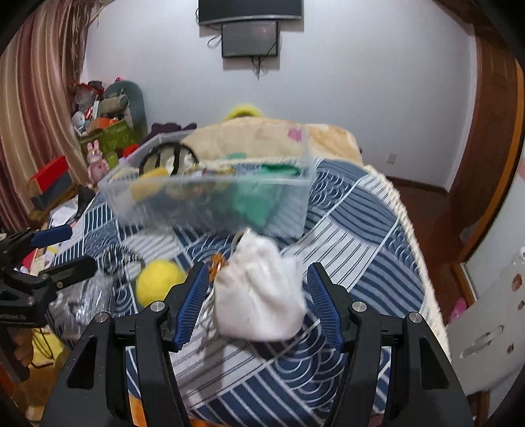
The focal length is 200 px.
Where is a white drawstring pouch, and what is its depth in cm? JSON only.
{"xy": [259, 296], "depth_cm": 11.8}
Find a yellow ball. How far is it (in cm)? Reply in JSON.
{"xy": [159, 282], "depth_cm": 13.7}
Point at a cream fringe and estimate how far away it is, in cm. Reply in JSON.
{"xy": [413, 236], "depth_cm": 19.6}
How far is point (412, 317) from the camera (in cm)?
5.7
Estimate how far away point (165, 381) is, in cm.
4.0
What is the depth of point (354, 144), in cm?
72.4
